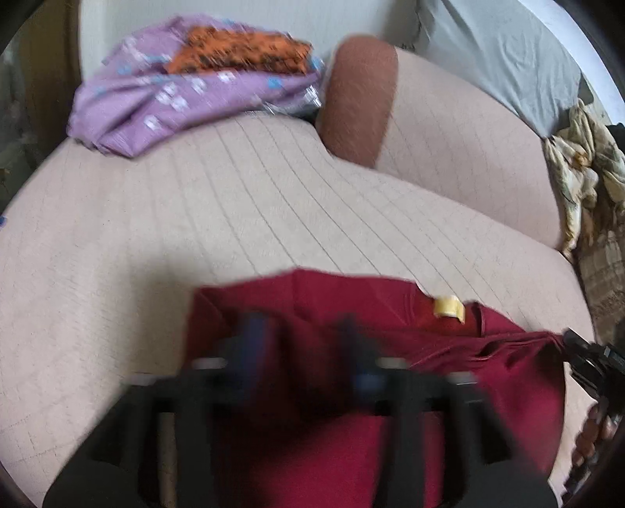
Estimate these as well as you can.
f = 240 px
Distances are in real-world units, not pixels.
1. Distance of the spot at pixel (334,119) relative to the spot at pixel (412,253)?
about 0.244 metres
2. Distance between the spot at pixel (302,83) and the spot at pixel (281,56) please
about 0.062 metres
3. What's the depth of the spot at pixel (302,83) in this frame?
about 0.314 metres
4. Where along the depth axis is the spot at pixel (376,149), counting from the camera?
about 0.338 metres
